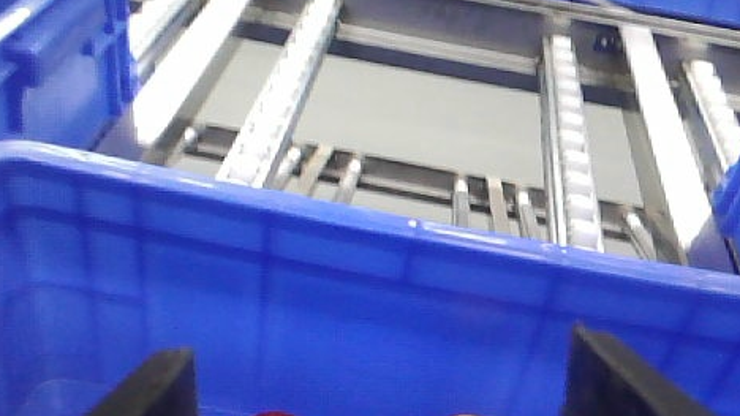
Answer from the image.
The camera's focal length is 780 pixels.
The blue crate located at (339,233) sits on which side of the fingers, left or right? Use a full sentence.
To grasp the blue crate located at (339,233), the jaws have to slide left.

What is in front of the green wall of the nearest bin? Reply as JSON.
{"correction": "The nearest bin's wall is blue, not green.", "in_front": "dark gripper fingers"}

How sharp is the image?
The image is rather soft and grainy, with blurred gripper fingers.

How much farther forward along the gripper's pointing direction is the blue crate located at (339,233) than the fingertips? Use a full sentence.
Depth-wise, along the approach, the blue crate located at (339,233) lies in front of the fingers by 239 millimetres.

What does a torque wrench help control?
How tightly a fastener is turned

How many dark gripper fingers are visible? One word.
Two

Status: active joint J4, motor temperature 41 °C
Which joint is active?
Joint J4

